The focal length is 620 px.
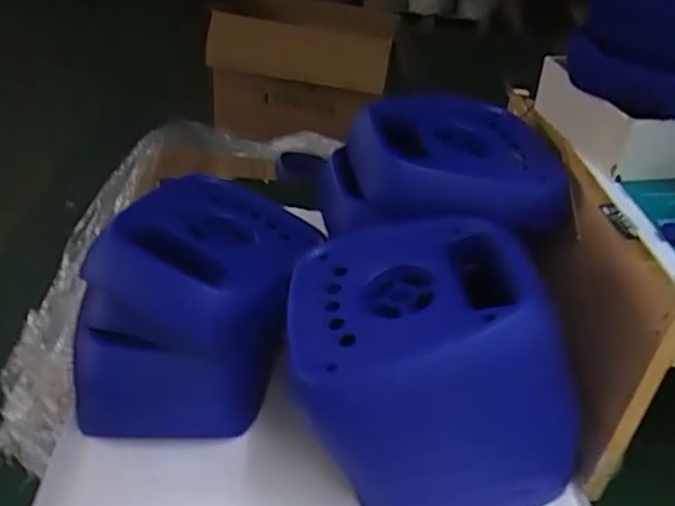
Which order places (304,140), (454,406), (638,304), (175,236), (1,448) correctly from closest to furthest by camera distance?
(454,406) < (638,304) < (175,236) < (1,448) < (304,140)

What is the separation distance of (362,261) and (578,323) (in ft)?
0.643

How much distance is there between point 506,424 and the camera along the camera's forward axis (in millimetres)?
396

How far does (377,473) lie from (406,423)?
5.0 cm

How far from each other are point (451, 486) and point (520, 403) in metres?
0.082

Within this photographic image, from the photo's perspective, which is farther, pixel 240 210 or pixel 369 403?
pixel 240 210

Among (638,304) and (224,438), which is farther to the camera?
(224,438)

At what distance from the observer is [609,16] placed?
0.426 meters

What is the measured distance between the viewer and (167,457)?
0.470m

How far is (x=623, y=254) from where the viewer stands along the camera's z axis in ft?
1.535

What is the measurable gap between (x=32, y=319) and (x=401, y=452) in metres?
0.944

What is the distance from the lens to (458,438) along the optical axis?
40.0cm

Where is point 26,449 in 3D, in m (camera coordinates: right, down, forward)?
(-0.576, 0.365, 1.186)

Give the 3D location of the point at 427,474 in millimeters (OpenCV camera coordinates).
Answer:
(61, 150, 415)

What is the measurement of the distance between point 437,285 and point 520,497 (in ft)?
0.556

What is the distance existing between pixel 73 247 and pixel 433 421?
1.361m

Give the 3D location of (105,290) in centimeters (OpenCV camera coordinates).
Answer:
(-16.8, 2.7, 46.2)

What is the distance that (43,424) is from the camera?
1192mm

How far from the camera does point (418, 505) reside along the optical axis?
1.399 feet

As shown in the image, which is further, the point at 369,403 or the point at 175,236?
the point at 175,236

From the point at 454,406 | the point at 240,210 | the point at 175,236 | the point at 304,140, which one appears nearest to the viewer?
the point at 454,406

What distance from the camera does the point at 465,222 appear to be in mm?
453

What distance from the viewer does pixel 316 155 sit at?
2157 millimetres
